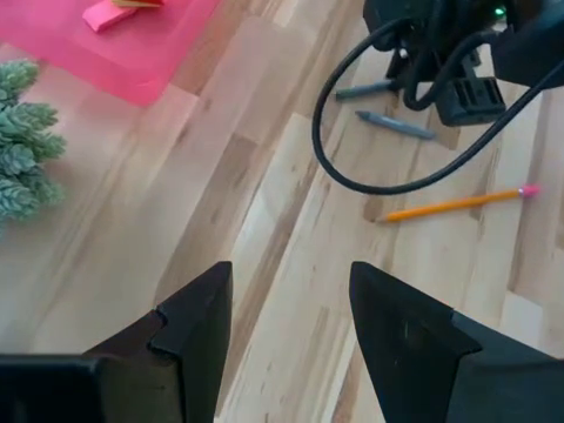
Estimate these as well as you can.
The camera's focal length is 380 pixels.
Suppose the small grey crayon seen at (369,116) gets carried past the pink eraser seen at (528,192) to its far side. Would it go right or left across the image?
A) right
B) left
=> A) right
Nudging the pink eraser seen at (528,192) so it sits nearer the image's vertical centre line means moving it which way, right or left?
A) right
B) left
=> B) left
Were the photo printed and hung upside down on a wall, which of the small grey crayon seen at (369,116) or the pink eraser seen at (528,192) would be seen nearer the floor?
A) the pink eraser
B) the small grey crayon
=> B) the small grey crayon
